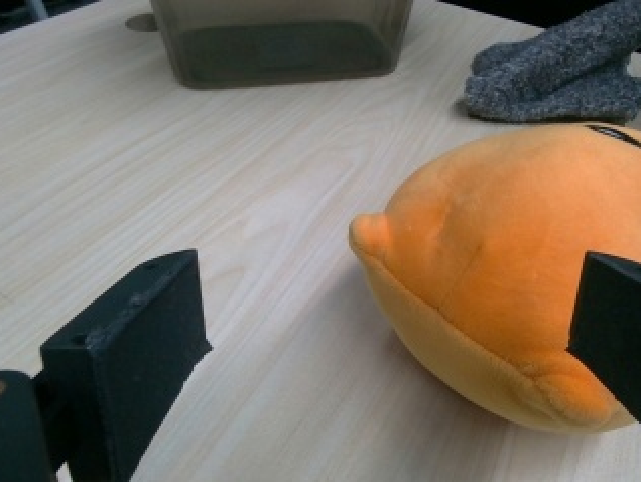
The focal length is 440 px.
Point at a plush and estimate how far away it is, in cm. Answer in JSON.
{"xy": [549, 192], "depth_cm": 14.5}
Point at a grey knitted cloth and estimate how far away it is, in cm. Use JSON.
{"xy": [549, 77], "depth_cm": 34.1}
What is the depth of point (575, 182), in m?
0.146
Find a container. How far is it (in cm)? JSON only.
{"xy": [240, 43], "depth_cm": 33.9}
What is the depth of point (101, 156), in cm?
29.6
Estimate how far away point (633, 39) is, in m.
0.341
